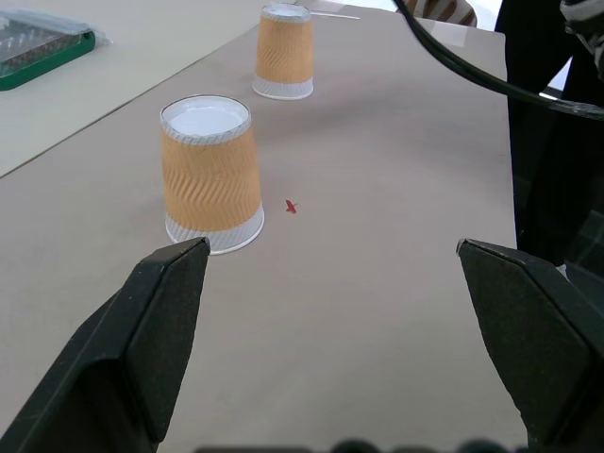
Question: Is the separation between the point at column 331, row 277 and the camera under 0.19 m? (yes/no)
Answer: No.

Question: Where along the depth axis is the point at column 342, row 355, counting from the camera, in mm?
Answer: 205 mm.

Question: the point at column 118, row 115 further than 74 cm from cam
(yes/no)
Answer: No.

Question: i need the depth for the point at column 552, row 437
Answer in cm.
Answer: 6.6 cm.

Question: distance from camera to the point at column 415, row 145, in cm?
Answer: 36.8 cm.

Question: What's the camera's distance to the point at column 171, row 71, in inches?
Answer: 17.8 in.

